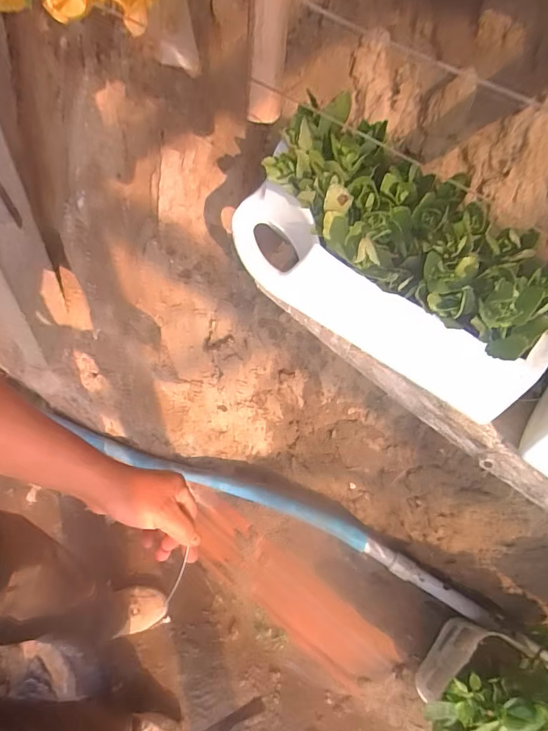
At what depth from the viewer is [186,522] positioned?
1.497ft

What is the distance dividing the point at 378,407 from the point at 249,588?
62.1cm

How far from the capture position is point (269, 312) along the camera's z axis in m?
0.779

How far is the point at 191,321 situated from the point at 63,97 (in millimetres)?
481

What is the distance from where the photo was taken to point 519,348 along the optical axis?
396 mm

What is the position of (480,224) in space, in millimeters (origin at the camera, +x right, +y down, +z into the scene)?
(208, -140, 476)

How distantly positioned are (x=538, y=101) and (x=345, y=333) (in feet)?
1.045

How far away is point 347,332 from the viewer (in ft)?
1.757

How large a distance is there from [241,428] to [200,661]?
59.3 cm

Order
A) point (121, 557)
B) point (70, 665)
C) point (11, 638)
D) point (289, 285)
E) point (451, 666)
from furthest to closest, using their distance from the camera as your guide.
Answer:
point (121, 557) > point (70, 665) > point (451, 666) > point (11, 638) > point (289, 285)

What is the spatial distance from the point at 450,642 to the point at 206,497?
59.5 cm

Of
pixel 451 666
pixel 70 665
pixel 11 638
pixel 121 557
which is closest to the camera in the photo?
pixel 11 638

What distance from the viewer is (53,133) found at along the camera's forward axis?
941 mm

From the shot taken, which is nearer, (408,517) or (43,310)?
(408,517)

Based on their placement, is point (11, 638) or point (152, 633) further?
point (152, 633)

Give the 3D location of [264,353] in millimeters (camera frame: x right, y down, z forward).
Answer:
(-20, -19, 838)

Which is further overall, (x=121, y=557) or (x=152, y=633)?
(x=121, y=557)

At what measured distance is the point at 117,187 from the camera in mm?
908

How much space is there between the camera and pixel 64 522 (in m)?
1.210

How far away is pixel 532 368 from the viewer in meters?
0.429

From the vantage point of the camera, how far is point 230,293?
33.23 inches

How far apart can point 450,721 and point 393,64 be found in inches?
36.32

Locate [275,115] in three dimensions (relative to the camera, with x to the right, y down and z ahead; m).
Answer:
(0.000, -0.212, 0.405)
